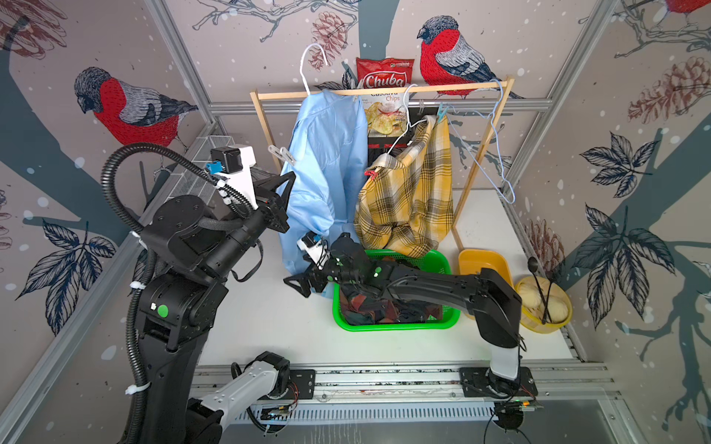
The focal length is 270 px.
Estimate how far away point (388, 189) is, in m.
0.799
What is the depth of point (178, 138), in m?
0.829
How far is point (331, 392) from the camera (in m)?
0.740
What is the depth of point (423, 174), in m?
0.949
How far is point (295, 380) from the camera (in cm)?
75.2
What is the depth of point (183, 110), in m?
0.851
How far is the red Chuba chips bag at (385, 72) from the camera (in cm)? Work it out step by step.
True size ~ 10.1 cm
Opposite edges: (385, 57), (385, 88)
Size in the image = 88 - 57 = 31 px
Distance from the camera = focal length * true size / size in the image = 270 * 10.1 / 31 = 88.0 cm
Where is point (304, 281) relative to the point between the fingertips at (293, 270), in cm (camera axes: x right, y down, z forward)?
5.0, 0.7, -8.9
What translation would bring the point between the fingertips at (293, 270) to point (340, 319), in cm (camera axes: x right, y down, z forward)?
12.1, 15.5, 5.8
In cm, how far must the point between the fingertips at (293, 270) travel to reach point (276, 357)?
21.8
